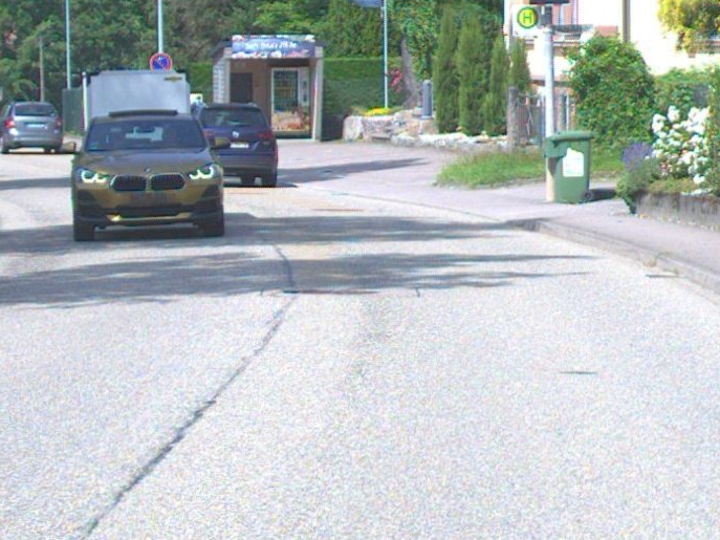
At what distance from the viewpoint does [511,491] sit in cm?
1466

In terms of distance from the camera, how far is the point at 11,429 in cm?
1773

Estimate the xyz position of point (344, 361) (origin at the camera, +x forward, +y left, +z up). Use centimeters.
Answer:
(2188, 9, -55)

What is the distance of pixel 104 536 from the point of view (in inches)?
515

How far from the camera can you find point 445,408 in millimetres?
18675

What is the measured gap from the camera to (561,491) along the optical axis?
14.7 metres

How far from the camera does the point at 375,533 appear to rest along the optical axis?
1324 centimetres

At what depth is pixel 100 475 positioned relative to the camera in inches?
602

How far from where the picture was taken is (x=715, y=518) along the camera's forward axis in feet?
44.9

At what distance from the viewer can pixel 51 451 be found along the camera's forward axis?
16366 millimetres

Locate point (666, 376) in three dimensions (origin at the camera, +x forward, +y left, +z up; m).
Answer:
(20.51, -1.75, -0.61)
